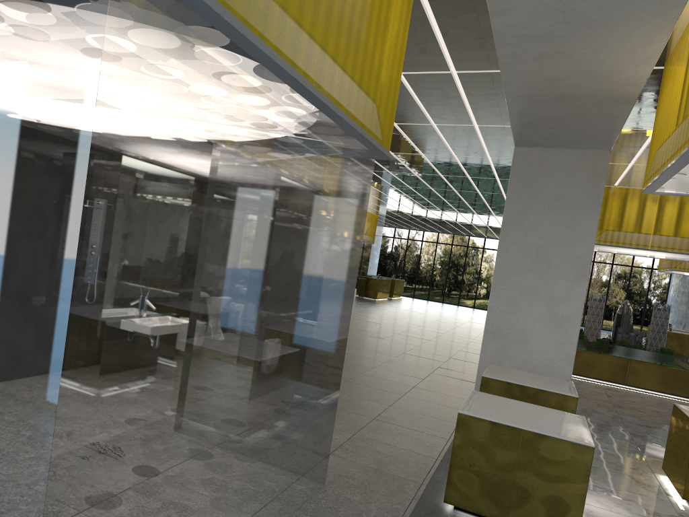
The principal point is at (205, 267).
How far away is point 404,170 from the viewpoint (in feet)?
64.6

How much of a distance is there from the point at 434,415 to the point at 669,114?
6122 mm

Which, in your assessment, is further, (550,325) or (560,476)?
(550,325)

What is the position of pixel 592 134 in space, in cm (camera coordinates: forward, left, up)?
(984, -665, 228)

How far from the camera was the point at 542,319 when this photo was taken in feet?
36.9

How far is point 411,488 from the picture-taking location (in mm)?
7012

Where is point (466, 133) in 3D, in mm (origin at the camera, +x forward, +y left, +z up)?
(13259, -6053, 3084)

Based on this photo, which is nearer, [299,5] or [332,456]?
[299,5]

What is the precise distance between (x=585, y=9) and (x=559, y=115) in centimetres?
400

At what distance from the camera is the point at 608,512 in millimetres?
7143

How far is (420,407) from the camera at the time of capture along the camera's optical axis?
11.1m

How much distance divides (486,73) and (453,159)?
775cm

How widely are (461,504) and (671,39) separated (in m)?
6.21

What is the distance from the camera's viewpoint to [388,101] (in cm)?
624

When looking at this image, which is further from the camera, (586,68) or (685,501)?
(685,501)

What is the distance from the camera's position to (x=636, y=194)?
1691cm

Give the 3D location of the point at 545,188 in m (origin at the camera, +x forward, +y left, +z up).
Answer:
(11.28, -6.69, 1.55)

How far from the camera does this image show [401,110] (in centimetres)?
1210

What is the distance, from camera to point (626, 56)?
6456 millimetres

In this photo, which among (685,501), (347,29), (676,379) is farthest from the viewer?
(676,379)

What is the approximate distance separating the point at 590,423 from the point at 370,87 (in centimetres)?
1024

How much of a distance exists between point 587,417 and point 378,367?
177 inches

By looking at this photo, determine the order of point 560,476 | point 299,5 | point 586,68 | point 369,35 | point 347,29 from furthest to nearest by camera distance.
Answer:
point 586,68
point 560,476
point 369,35
point 347,29
point 299,5
